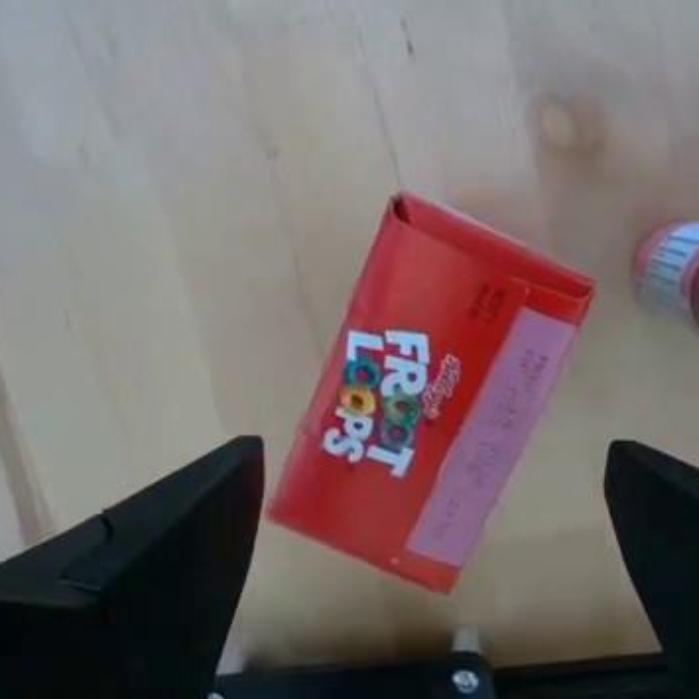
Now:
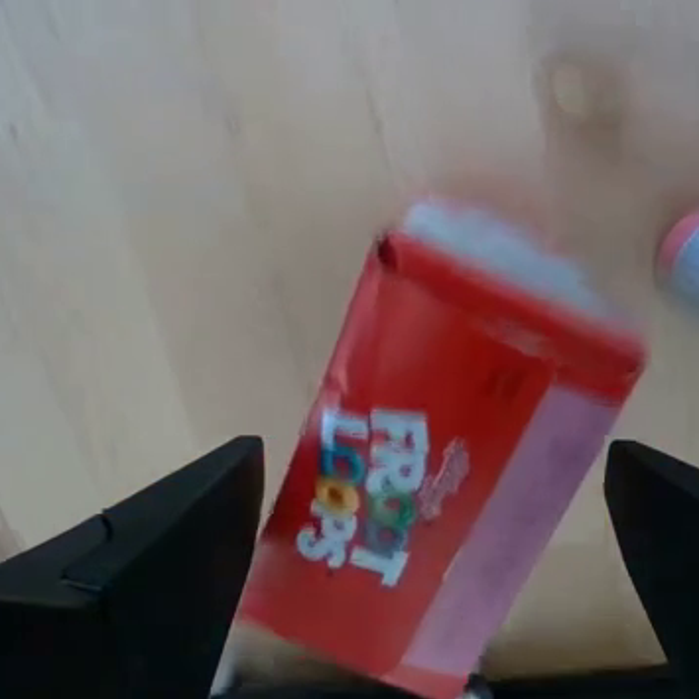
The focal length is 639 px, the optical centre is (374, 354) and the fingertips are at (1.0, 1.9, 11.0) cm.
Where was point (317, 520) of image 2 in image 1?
[341, 423]
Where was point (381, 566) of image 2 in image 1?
[391, 458]
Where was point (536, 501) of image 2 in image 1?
[512, 404]
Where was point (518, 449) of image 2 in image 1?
[498, 361]
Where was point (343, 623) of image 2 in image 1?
[359, 512]
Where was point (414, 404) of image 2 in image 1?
[418, 324]
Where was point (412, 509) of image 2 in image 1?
[416, 409]
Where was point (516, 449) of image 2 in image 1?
[496, 361]
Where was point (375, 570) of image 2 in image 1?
[387, 462]
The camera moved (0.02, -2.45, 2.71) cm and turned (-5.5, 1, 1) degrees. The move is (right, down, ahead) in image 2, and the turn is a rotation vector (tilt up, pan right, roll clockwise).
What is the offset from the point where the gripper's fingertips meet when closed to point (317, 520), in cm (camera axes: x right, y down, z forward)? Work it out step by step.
Same point in image 1: (341, 423)
Lens distortion: small
With the camera's turn undone = (341, 423) rotated by (5.5, -1, -1) degrees = (331, 362)
Disparity in y = 362 - 520 = -158 px
Pixels from centre = 362 - 354 = 8 px
Depth = (focal length * move down - pixels from centre * move ahead) / disparity = (639 * (-2.45) - 8 * 2.71) / (-158) = (-1565.55 - 21.68) / (-158) = -1587.23 / (-158) = 10.0 cm
Right of the camera = (x - centre x) * depth / focal length = (317 - 374) * 10.0 / 639 = -0.9 cm
Down from the camera = (y - centre y) * depth / focal length = (520 - 354) * 10.0 / 639 = 2.6 cm
From the fingertips = (right, down, depth) - fingertips = (-0.9, 2.6, 10.0) - (1.0, 1.9, 11.0) = (-1.9, 0.7, -1.0) cm
Would closing now pinch that exact spot? yes
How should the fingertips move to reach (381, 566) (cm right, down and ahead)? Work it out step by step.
Same point in image 1: (391, 458)
Lens distortion: small
With the camera's turn undone = (391, 458) rotated by (5.5, -1, -1) degrees = (381, 396)
Disparity in y = 396 - 566 = -170 px
Pixels from centre = 396 - 354 = 42 px
Depth = (focal length * move down - pixels from centre * move ahead) / disparity = (639 * (-2.45) - 42 * 2.71) / (-170) = (-1565.55 - 113.82) / (-170) = -1679.37 / (-170) = 9.9 cm
Right of the camera = (x - centre x) * depth / focal length = (381 - 374) * 9.9 / 639 = 0.1 cm
Down from the camera = (y - centre y) * depth / focal length = (566 - 354) * 9.9 / 639 = 3.3 cm
From the fingertips = (right, down, depth) - fingertips = (0.1, 3.3, 9.9) - (1.0, 1.9, 11.0) = (-0.9, 1.4, -1.1) cm
Would closing now pinch that exact spot? yes
